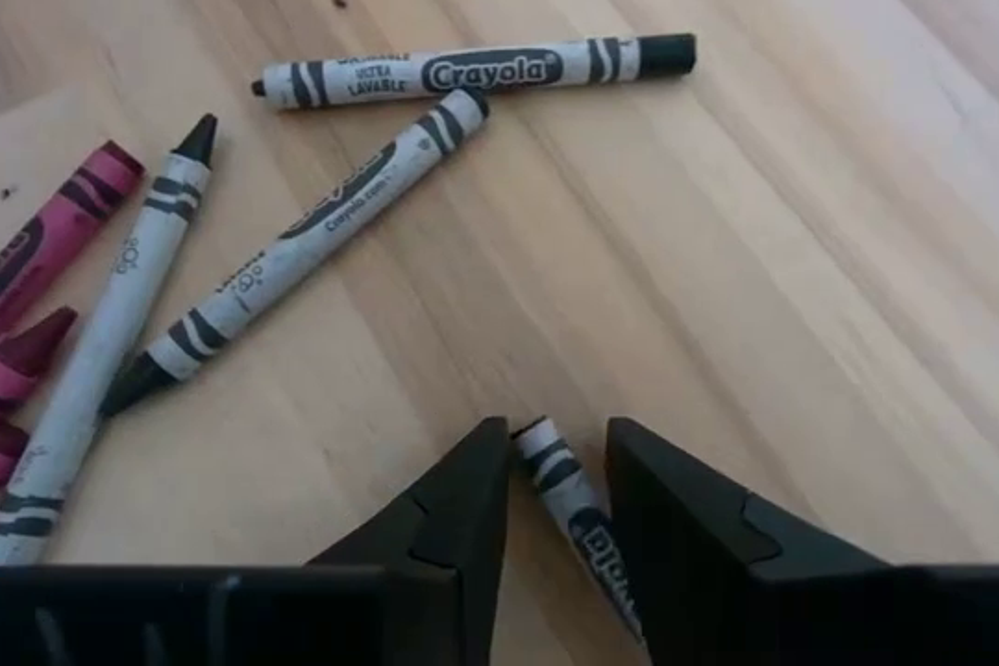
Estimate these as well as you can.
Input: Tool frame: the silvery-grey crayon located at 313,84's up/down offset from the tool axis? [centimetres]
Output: 6.1 centimeters up
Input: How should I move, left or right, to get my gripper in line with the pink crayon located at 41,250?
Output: left
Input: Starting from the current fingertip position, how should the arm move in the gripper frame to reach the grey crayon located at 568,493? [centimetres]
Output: 0.1 centimeters to the right, then 0.8 centimeters down, then 0.6 centimeters back
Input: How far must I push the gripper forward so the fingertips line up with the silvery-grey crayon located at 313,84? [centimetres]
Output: approximately 3.2 centimeters
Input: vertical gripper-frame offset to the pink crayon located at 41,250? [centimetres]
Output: 3.2 centimeters up
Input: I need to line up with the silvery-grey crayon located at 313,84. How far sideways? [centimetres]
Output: 4.8 centimeters to the left
